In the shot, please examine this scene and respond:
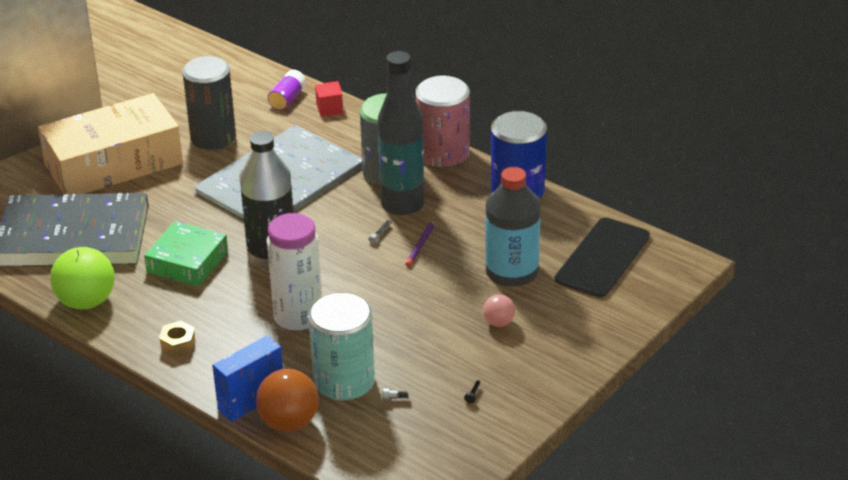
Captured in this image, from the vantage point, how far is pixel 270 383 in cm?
202.8

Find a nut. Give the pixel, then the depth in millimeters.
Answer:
[181, 336], 2194 millimeters

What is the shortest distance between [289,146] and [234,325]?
1.246 ft

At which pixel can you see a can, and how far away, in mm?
(445, 120), 2424 mm

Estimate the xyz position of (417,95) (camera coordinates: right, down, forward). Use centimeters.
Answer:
(-0.9, -19.9, 243.0)

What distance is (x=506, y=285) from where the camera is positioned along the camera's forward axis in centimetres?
226.7

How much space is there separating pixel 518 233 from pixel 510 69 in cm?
204.8

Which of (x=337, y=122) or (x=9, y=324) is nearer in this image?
(x=337, y=122)

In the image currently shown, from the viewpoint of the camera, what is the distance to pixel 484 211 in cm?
239.5

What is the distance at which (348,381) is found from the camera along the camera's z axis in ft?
6.82

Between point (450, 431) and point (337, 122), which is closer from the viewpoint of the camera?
point (450, 431)

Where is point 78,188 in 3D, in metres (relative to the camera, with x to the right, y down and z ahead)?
(-0.475, -0.071, 2.433)

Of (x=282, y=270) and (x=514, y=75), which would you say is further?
(x=514, y=75)

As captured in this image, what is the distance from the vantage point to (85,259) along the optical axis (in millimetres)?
2209

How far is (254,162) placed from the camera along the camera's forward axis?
222.4 centimetres

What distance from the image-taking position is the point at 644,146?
12.986 feet

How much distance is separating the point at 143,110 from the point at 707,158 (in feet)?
5.76

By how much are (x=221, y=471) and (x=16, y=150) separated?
878mm

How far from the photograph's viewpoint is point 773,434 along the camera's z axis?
322.4 cm
